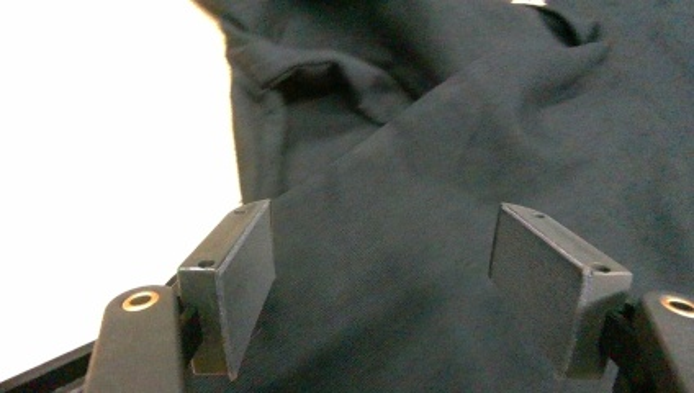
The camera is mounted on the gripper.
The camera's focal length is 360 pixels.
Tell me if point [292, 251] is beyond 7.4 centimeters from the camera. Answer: yes
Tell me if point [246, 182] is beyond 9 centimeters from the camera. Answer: yes
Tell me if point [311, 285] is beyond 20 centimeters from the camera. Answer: no
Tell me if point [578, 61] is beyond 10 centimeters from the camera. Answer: yes
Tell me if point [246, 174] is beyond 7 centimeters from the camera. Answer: yes
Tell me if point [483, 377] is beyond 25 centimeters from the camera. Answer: no
